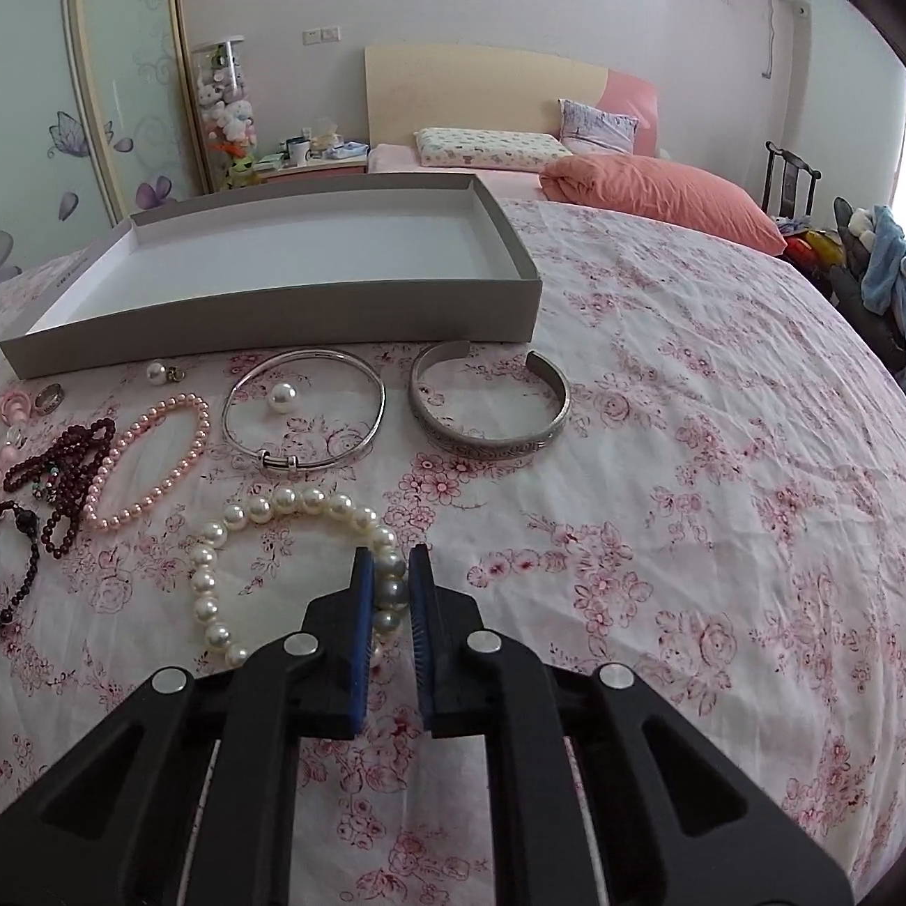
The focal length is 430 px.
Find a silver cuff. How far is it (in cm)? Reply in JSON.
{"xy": [274, 463], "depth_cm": 15.5}
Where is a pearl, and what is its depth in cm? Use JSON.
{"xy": [281, 398], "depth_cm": 17.1}
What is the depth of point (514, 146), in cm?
139.8
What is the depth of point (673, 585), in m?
0.118
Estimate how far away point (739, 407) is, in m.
0.170
